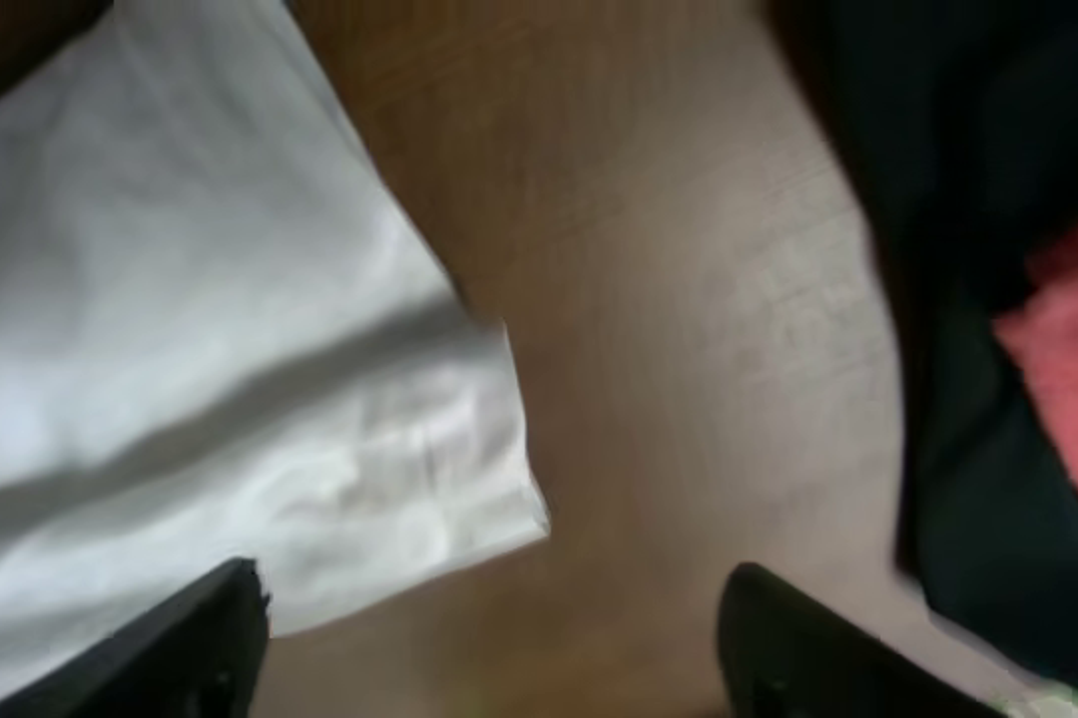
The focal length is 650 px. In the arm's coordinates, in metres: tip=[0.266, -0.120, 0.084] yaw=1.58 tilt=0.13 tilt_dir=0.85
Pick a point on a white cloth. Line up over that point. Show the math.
White cloth: at (184, 379)
Where the gripper would land: (459, 322)
Offset right in the image: about -0.074 m
Offset up in the image: about -0.013 m
Image right, in the arm's axes = (cos(yaw), sin(yaw)) = (cos(1.58), sin(1.58)) = (-0.009, 1.000)
Image up, in the arm's axes = (-sin(yaw), cos(yaw)) = (-1.000, -0.009)
Move = offset right * image right + offset up * image up = -0.074 * (-0.009, 1.000) + (-0.013) * (-1.000, -0.009) = (0.014, -0.074) m
New position = tip + move = (0.266, -0.120) + (0.014, -0.074) = (0.280, -0.194) m
Distance to move = sqrt(0.014^2 + (-0.074)^2) = 0.075 m
Lined up already (within 0.02 m)? 0.075 >= 0.02, so no
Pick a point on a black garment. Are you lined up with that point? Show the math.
Black garment: at (973, 90)
Where the gripper would land: (459, 322)
Offset right in the image: about 0.111 m
Offset up in the image: about 0.059 m
Image right, in the arm's axes = (cos(yaw), sin(yaw)) = (cos(1.58), sin(1.58)) = (-0.009, 1.000)
Image up, in the arm's axes = (-sin(yaw), cos(yaw)) = (-1.000, -0.009)
Move = offset right * image right + offset up * image up = 0.111 * (-0.009, 1.000) + 0.059 * (-1.000, -0.009) = (-0.060, 0.110) m
New position = tip + move = (0.266, -0.120) + (-0.060, 0.110) = (0.206, -0.010) m
Distance to move = sqrt((-0.060)^2 + 0.110^2) = 0.125 m
Lined up (within 0.02 m)? 0.125 >= 0.02, so no
